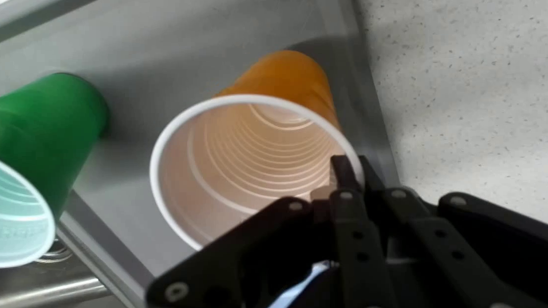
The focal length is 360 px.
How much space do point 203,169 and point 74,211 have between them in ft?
0.73

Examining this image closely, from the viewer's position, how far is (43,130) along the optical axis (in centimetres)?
21.9

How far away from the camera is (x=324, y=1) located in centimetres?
24.4

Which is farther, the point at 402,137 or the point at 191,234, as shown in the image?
the point at 402,137

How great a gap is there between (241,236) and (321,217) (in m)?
0.03

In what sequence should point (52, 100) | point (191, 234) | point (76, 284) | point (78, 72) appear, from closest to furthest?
point (191, 234), point (52, 100), point (78, 72), point (76, 284)

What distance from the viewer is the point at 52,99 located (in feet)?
0.80

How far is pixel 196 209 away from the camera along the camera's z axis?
0.597 feet

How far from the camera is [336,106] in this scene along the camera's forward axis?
293 millimetres

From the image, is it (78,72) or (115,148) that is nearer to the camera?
(78,72)

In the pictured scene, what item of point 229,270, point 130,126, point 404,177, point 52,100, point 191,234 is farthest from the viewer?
point 404,177

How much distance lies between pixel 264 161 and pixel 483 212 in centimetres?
13.5

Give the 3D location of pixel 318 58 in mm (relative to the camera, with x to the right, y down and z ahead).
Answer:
(33, -72, 269)

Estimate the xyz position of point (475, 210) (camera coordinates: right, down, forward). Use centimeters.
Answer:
(6.4, 1.8, 11.4)

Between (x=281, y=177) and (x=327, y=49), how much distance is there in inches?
4.29

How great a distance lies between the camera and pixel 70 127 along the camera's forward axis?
242 millimetres

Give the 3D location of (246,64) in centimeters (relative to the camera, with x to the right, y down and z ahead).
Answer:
(-2.1, -6.8, 27.4)

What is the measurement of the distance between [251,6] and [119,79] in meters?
0.12

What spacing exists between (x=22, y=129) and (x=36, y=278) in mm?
530

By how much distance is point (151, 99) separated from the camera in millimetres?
291

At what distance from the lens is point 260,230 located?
107 mm

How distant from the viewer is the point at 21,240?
233 millimetres

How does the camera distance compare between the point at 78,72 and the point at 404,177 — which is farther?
the point at 404,177
